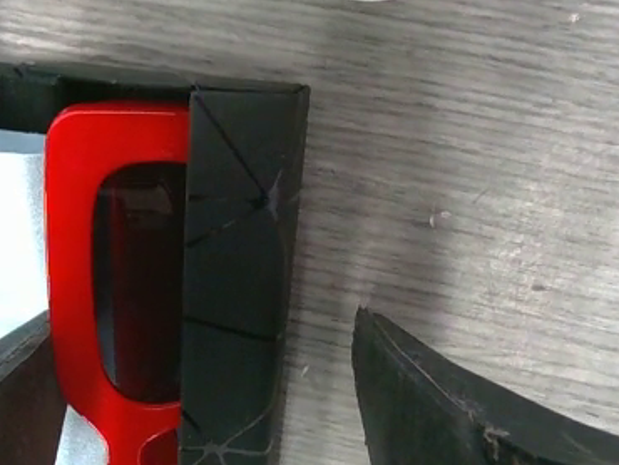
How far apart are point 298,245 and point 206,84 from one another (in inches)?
1.90

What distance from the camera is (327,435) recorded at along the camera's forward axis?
0.535 feet

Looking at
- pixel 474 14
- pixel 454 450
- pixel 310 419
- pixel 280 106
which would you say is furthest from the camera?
pixel 310 419

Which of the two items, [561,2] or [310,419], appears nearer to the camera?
[561,2]

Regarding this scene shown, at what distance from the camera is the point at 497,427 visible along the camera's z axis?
0.084 metres

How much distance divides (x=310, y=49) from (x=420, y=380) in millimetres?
72

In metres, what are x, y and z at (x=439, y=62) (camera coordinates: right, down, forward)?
(0.026, -0.034, 0.138)

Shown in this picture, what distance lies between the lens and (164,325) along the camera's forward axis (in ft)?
0.416

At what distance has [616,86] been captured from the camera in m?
0.138

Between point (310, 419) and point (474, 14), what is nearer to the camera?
point (474, 14)

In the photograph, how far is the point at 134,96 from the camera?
120 mm

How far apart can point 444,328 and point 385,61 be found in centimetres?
6.1

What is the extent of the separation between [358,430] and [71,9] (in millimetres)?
119

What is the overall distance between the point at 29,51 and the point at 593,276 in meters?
0.133

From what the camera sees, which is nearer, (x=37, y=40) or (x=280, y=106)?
(x=280, y=106)

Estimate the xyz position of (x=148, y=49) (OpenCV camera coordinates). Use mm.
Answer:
(-35, -40, 140)

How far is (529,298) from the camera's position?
150mm

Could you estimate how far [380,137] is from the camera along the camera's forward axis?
14.3cm

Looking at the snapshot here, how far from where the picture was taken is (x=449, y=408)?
0.092 m

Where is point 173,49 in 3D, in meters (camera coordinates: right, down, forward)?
(-0.029, -0.040, 0.140)

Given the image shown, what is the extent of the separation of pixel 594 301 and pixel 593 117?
40mm

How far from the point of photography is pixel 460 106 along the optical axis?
0.140 meters

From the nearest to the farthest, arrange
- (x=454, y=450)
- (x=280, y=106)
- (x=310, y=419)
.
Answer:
(x=454, y=450) < (x=280, y=106) < (x=310, y=419)
